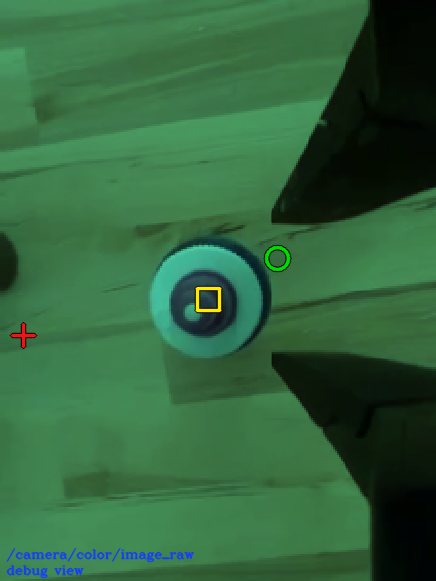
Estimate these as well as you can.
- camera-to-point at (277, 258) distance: 0.185 m
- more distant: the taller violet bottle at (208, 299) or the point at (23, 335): the point at (23, 335)
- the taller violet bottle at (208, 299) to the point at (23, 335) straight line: 0.145 m
